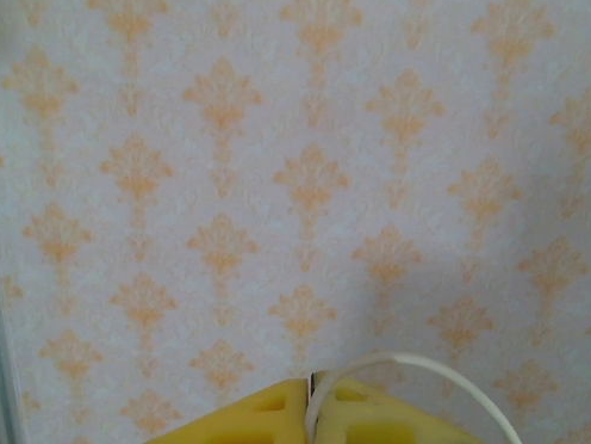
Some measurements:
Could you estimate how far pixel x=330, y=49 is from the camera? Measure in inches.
13.8
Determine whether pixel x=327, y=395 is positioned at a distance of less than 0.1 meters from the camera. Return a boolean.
True
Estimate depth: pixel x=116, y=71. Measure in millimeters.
365
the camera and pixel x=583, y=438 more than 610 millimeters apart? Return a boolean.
False
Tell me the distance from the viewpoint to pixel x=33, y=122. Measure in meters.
0.381
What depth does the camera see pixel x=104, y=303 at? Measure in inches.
16.9
